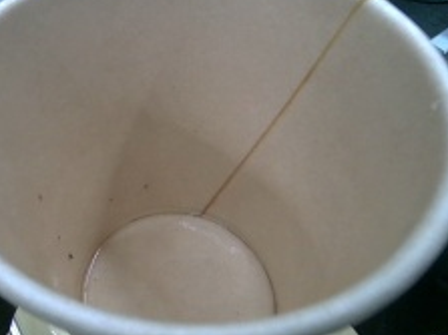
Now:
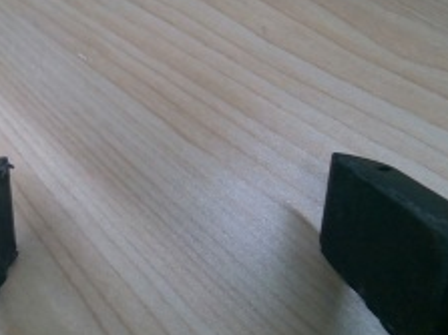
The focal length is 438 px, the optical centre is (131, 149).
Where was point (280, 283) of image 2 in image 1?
out of view
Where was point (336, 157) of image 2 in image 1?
out of view
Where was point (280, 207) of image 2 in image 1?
out of view
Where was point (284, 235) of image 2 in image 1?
out of view
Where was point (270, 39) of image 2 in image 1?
out of view
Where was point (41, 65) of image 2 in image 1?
out of view
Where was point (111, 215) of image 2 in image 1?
out of view
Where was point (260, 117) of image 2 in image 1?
out of view
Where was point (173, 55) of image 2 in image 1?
out of view
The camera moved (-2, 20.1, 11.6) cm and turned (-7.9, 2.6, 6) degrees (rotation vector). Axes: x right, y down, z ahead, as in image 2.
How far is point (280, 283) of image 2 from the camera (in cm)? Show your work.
Same point in image 1: out of view, so can't triangulate
Estimated depth: about 10.0 cm
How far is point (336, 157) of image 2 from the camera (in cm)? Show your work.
Same point in image 1: out of view, so can't triangulate
Estimated depth: about 8.6 cm
